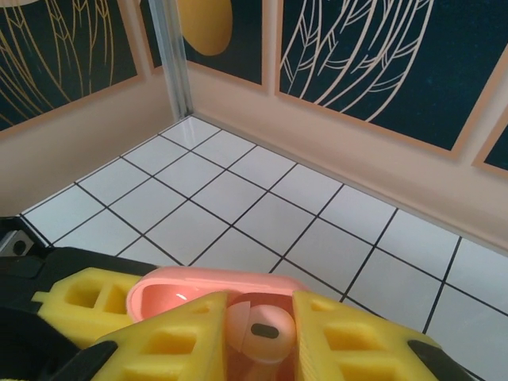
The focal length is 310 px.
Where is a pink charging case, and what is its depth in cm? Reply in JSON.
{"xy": [167, 287], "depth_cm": 9.6}
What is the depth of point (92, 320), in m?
0.099
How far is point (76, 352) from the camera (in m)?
0.109
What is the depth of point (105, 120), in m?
0.655
